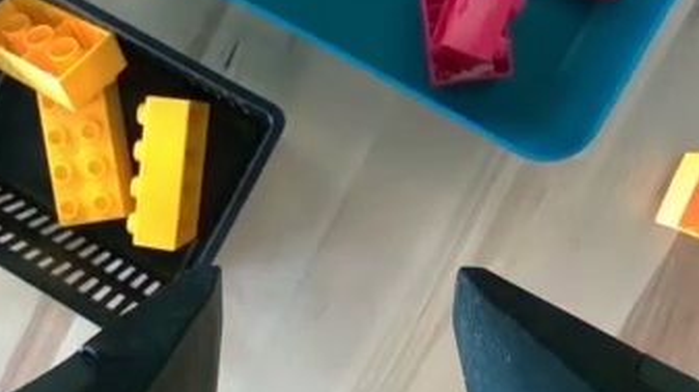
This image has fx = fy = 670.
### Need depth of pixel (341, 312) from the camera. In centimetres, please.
Around 31.6 cm.

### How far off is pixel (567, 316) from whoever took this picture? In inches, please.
Around 3.5 in.

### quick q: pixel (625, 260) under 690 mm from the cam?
Yes

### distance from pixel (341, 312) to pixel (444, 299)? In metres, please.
roughly 0.048 m

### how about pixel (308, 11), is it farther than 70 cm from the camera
No

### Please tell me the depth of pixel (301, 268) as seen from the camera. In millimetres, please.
Depth: 314 mm.

